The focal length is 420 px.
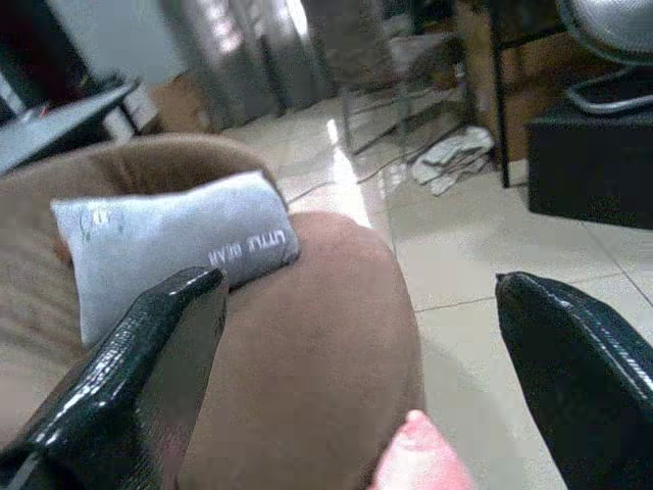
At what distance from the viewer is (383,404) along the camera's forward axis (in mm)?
553

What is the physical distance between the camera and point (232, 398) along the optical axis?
596 mm

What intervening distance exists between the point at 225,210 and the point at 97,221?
0.695ft

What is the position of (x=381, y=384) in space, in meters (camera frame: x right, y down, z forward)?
(0.071, 0.189, 0.569)

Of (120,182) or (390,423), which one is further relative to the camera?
(120,182)

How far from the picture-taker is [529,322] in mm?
89

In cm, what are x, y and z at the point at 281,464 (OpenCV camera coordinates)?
(-5.8, 26.8, 50.9)

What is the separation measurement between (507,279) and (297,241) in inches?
27.62

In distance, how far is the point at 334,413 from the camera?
1.779 feet

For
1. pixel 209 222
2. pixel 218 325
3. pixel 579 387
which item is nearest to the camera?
pixel 579 387

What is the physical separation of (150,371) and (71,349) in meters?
0.701

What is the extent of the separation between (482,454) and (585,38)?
0.963m

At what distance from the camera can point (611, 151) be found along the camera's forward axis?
40.01 inches

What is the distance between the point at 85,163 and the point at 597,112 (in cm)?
116.7

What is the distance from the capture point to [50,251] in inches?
27.61

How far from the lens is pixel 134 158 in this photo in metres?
0.876

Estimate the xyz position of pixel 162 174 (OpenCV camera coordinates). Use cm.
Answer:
(-35.2, -15.1, 88.3)

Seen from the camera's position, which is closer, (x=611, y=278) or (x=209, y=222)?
(x=209, y=222)

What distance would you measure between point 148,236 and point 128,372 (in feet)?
2.281

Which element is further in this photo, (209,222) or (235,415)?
(209,222)

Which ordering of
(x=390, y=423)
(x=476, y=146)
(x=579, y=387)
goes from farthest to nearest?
(x=476, y=146), (x=390, y=423), (x=579, y=387)

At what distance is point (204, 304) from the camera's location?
0.086 metres

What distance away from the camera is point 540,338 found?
0.085m
